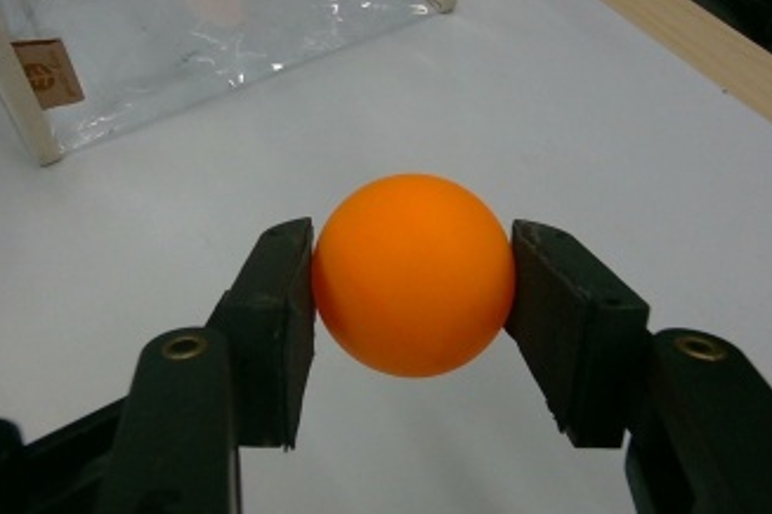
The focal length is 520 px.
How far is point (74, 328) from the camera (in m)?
0.200
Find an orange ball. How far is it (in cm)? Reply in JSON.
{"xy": [414, 274], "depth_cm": 8.0}
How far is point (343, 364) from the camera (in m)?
0.202
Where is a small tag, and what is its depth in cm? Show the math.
Position in the image: (50, 74)
Edges: (35, 40), (64, 105)
Span in pixels = √((64 - 35)² + (105 - 40)²) = 71 px
Actual span ≈ 3.0 cm
Distance from the camera = focal length × actual span / span in pixels = 520 × 3.0 / 71 = 22.0 cm
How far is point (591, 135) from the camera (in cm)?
27.7
